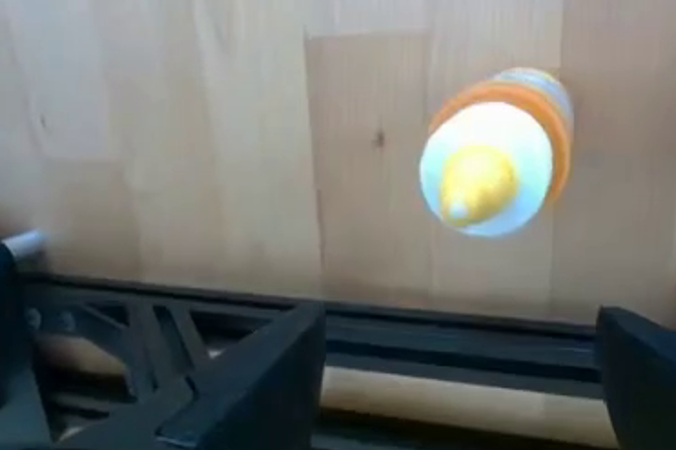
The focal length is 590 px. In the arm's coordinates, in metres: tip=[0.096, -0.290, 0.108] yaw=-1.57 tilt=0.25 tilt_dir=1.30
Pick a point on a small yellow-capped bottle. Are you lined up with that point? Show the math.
Small yellow-capped bottle: pixel (489, 177)
Where the gripper would land: (507, 192)
Gap right in the image ≈ 0.003 m
Gap up in the image ≈ 0.027 m
Image right, in the arm's axes = (cos(yaw), sin(yaw)) = (cos(-1.57), sin(-1.57)) = (0.001, -1.000)
Image up, in the arm's axes = (-sin(yaw), cos(yaw)) = (1.000, 0.001)
Move = gap right × image right + gap up × image up = 0.003 × (0.001, -1.000) + 0.027 × (1.000, 0.001) = (0.027, -0.003) m
Target = tip + move = (0.096, -0.290) + (0.027, -0.003) = (0.123, -0.293) m
Distance to move = √(0.027² + (-0.003)²) = 0.027 m
Lined up (within 0.02 m)? 0.027 ≥ 0.02, so no
